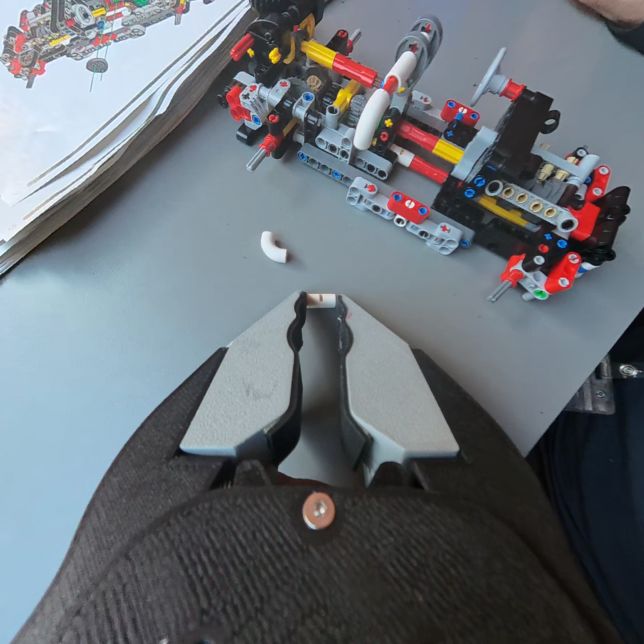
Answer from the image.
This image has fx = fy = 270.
Range to the grey table @ column 139, row 313? (Unit: cm) Leave out the unit. -> 14.5
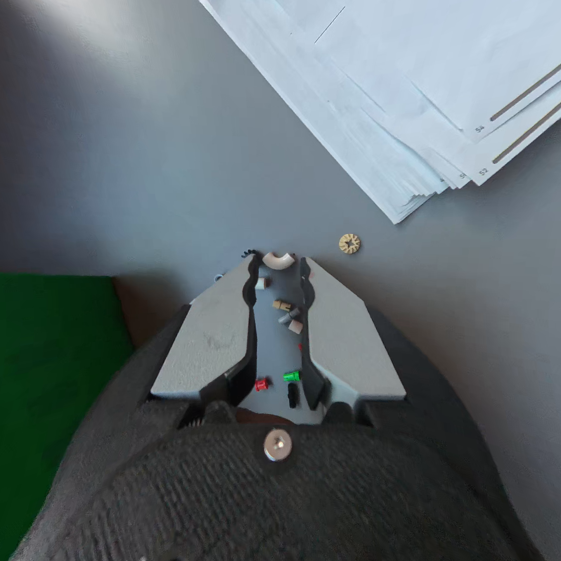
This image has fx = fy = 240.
Range to the spot at column 40, row 311? (Unit: cm) Leave out the unit. -> 12.2
